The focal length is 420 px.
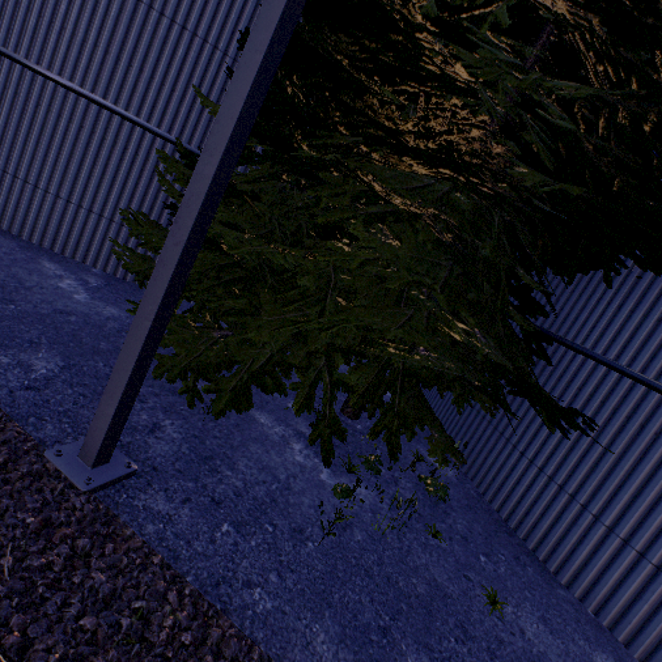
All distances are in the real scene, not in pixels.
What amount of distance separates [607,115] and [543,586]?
229 inches

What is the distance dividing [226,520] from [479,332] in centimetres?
296

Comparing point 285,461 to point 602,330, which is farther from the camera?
point 602,330

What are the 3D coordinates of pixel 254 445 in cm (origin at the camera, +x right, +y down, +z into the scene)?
(-91, 137, 502)

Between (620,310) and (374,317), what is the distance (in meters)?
3.77

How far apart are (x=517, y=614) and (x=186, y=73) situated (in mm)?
9237

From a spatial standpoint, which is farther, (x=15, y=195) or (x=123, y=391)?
(x=15, y=195)

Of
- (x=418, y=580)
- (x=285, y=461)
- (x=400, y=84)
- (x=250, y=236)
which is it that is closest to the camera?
(x=418, y=580)

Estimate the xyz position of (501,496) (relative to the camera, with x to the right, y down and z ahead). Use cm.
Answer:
(268, 259, 655)

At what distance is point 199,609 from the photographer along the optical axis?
2788mm

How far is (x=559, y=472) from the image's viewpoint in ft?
19.5

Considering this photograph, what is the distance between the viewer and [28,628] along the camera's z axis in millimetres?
2141

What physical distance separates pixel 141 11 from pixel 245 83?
6.11 m

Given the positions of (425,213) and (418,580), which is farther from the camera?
(418,580)

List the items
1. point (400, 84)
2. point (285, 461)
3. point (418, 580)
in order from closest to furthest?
point (418, 580) → point (285, 461) → point (400, 84)

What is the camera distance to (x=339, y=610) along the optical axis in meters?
3.39

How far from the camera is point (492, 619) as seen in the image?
4.17 m

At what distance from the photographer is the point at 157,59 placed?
7201mm

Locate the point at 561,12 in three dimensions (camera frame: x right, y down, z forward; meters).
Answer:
(2.29, -3.16, 4.12)

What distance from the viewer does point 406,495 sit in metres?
5.66

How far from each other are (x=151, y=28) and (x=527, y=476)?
947 centimetres

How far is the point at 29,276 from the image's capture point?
635 centimetres

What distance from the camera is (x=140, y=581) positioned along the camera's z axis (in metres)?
2.74
